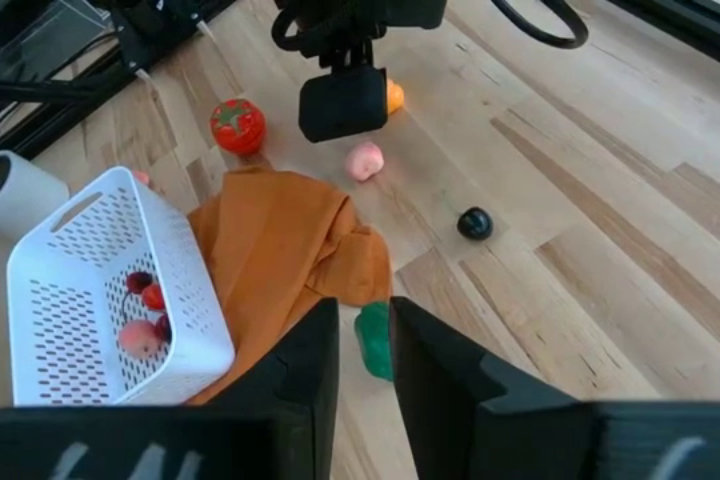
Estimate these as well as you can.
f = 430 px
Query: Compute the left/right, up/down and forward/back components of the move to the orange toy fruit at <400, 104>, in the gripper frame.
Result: 5.7 cm to the right, 3.3 cm up and 32.4 cm forward.
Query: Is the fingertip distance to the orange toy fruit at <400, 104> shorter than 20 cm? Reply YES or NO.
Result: NO.
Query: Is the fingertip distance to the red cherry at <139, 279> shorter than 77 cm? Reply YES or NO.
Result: YES.
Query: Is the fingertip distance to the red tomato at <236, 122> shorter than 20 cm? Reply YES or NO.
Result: NO.
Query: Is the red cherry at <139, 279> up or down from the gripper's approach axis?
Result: Down.
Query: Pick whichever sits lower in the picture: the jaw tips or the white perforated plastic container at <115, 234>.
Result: The jaw tips.
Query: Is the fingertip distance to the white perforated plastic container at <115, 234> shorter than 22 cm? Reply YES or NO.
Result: NO.
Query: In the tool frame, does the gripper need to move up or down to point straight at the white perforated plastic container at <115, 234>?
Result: Down.
